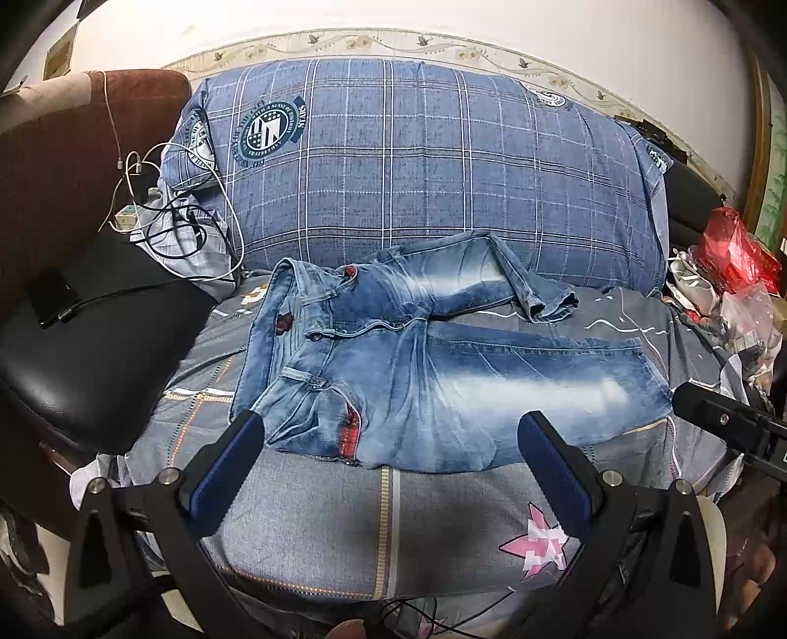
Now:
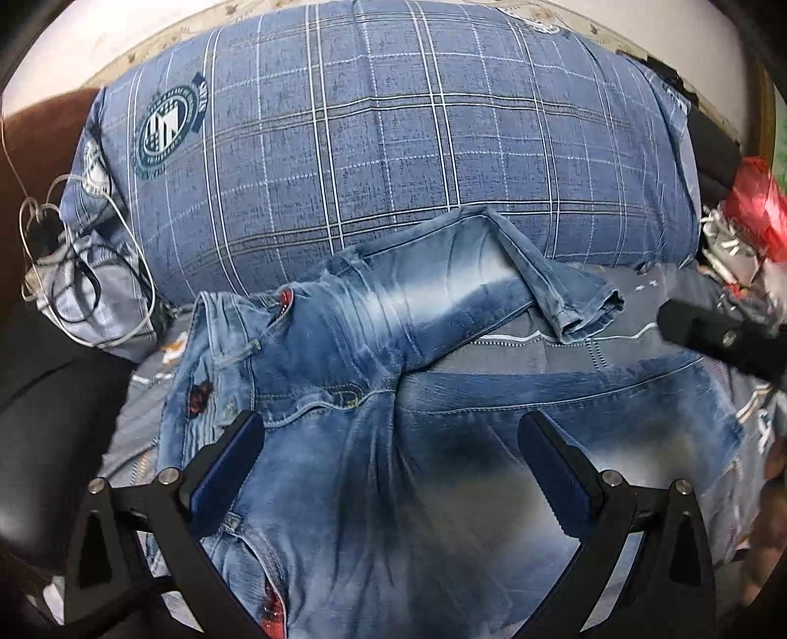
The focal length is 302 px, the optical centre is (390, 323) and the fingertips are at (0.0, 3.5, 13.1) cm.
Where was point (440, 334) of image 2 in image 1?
[453, 302]
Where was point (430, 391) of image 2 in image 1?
[445, 329]
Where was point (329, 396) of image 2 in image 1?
[386, 321]
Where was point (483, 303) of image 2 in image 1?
[481, 290]
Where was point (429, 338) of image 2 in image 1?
[446, 303]
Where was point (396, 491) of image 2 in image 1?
[427, 372]
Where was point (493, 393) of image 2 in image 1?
[483, 336]
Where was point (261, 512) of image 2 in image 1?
[342, 374]
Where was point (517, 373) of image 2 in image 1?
[498, 329]
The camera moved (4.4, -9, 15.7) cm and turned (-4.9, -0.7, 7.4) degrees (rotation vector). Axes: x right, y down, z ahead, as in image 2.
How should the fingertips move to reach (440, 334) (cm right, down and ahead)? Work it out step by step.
Match in image 1: (453, 302)
Lens distortion: small
With the camera's turn undone = (453, 302) rotated by (4.9, 0.7, -7.4) degrees = (453, 267)
Parallax in y = 267 - 334 = -67 px
Pixels from centre = 267 - 323 = -56 px
Depth = (focal length · move down - pixels from centre · move ahead) / parallax = (302 · (-9) - (-56) · 15.7) / (-67) = (-2718 - (-879.2)) / (-67) = -1838.8 / (-67) = 27.4 cm
Right of the camera = (x - centre x) · depth / focal length = (440 - 390) · 27.4 / 302 = 4.5 cm
Down from the camera = (y - centre y) · depth / focal length = (334 - 323) · 27.4 / 302 = 1.0 cm
From the fingertips = (right, down, depth) - fingertips = (4.5, 1.0, 27.4) - (0.0, 3.5, 13.1) = (4.5, -2.5, 14.3) cm
Is that point where the fingertips would close? no
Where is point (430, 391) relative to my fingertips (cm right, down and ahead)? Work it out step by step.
Match in image 1: (445, 329)
Lens distortion: small
With the camera's turn undone = (445, 329) rotated by (4.9, 0.7, -7.4) degrees = (448, 296)
Parallax in y = 296 - 391 = -95 px
Pixels from centre = 296 - 323 = -27 px
Depth = (focal length · move down - pixels from centre · move ahead) / parallax = (302 · (-9) - (-27) · 15.7) / (-95) = (-2718 - (-423.9)) / (-95) = -2294.1 / (-95) = 24.1 cm
Right of the camera = (x - centre x) · depth / focal length = (430 - 390) · 24.1 / 302 = 3.2 cm
Down from the camera = (y - centre y) · depth / focal length = (391 - 323) · 24.1 / 302 = 5.4 cm
From the fingertips = (right, down, depth) - fingertips = (3.2, 5.4, 24.1) - (0.0, 3.5, 13.1) = (3.2, 1.9, 11.0) cm
Is that point where the fingertips would close? no
